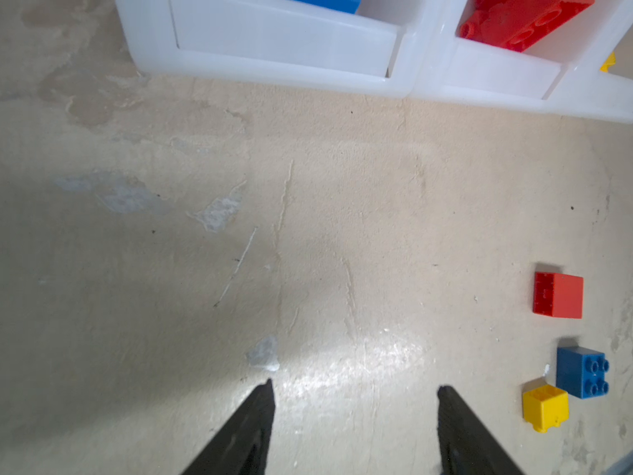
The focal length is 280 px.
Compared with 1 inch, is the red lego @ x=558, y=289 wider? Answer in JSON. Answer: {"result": true}
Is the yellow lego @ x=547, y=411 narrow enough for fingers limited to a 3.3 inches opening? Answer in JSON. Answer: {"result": true}
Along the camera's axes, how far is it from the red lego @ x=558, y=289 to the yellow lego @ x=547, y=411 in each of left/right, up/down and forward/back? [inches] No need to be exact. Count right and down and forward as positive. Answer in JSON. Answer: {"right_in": -1, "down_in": 3, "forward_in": 0}
